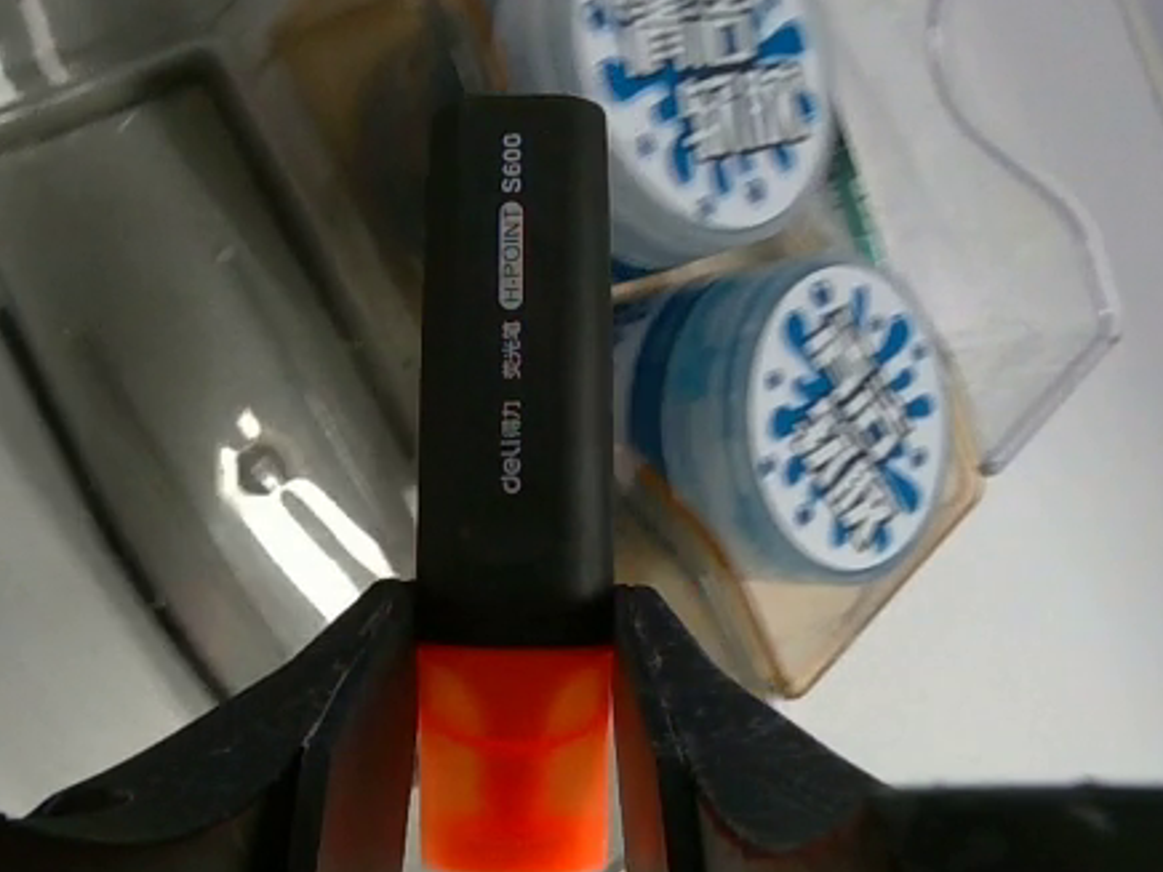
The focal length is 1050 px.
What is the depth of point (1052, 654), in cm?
37.4
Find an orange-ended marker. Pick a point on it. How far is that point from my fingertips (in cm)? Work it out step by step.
Where the fingertips would meet: pixel (515, 604), depth ≈ 14.9 cm
Orange-ended marker: pixel (516, 433), depth ≈ 13.2 cm
Forward = object depth - fingertip depth = 13.2 - 14.9 = -1.7 cm
Right of the fingertips ≈ 0.1 cm
Down from the fingertips ≈ -2.3 cm
Straight-line distance = √(forward² + right² + down²) = √((-1.7)² + 0.1² + (-2.3)²) = 2.9 cm
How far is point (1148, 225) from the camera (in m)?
0.425
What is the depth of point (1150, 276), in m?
0.424
